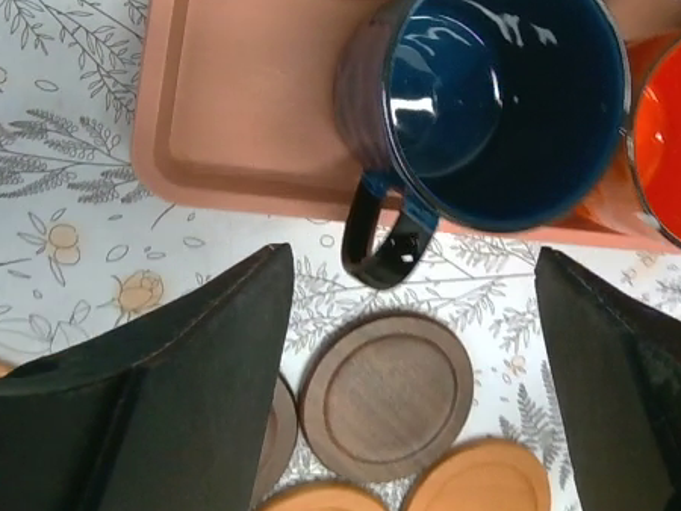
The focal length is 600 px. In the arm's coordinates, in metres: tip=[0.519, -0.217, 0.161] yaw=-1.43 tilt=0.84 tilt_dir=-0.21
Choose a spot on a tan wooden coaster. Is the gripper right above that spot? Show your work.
Tan wooden coaster: at (486, 498)
Where the gripper would land: (356, 227)
Error right in the image ≈ 0.093 m
Error up in the image ≈ -0.168 m
Image right, in the arm's axes = (cos(yaw), sin(yaw)) = (cos(-1.43), sin(-1.43)) = (0.140, -0.990)
Image up, in the arm's axes = (-sin(yaw), cos(yaw)) = (0.990, 0.140)
Move = error right × image right + error up × image up = 0.093 × (0.140, -0.990) + (-0.168) × (0.990, 0.140) = (-0.153, -0.116) m
Goal = tip + move = (0.519, -0.217) + (-0.153, -0.116) = (0.366, -0.333) m
Length of the move = √((-0.153)² + (-0.116)²) = 0.192 m
Lined up (within 0.02 m)? 0.192 ≥ 0.02, so no
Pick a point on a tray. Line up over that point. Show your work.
Tray: at (235, 115)
Where the gripper would land: (356, 227)
Error right in the image ≈ -0.034 m
Error up in the image ≈ 0.038 m
Image right, in the arm's axes = (cos(yaw), sin(yaw)) = (cos(-1.43), sin(-1.43)) = (0.140, -0.990)
Image up, in the arm's axes = (-sin(yaw), cos(yaw)) = (0.990, 0.140)
Move = error right × image right + error up × image up = -0.034 × (0.140, -0.990) + 0.038 × (0.990, 0.140) = (0.033, 0.039) m
Goal = tip + move = (0.519, -0.217) + (0.033, 0.039) = (0.552, -0.178) m
Length of the move = √(0.033² + 0.039²) = 0.051 m
Lined up before the move (within 0.02 m)? 0.051 ≥ 0.02, so no
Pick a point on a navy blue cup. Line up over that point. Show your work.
Navy blue cup: at (483, 85)
Where the gripper would land: (356, 227)
Error right in the image ≈ 0.062 m
Error up in the image ≈ 0.051 m
Image right, in the arm's axes = (cos(yaw), sin(yaw)) = (cos(-1.43), sin(-1.43)) = (0.140, -0.990)
Image up, in the arm's axes = (-sin(yaw), cos(yaw)) = (0.990, 0.140)
Move = error right × image right + error up × image up = 0.062 × (0.140, -0.990) + 0.051 × (0.990, 0.140) = (0.059, -0.054) m
Goal = tip + move = (0.519, -0.217) + (0.059, -0.054) = (0.578, -0.271) m
Length of the move = √(0.059² + (-0.054)²) = 0.080 m
Lined up before the move (within 0.02 m)? 0.080 ≥ 0.02, so no
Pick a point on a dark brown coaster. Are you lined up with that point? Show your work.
Dark brown coaster: at (386, 402)
Where the gripper would land: (356, 227)
Error right in the image ≈ 0.035 m
Error up in the image ≈ -0.102 m
Image right, in the arm's axes = (cos(yaw), sin(yaw)) = (cos(-1.43), sin(-1.43)) = (0.140, -0.990)
Image up, in the arm's axes = (-sin(yaw), cos(yaw)) = (0.990, 0.140)
Move = error right × image right + error up × image up = 0.035 × (0.140, -0.990) + (-0.102) × (0.990, 0.140) = (-0.096, -0.049) m
Goal = tip + move = (0.519, -0.217) + (-0.096, -0.049) = (0.423, -0.266) m
Length of the move = √((-0.096)² + (-0.049)²) = 0.108 m
Lined up (within 0.02 m)? 0.108 ≥ 0.02, so no
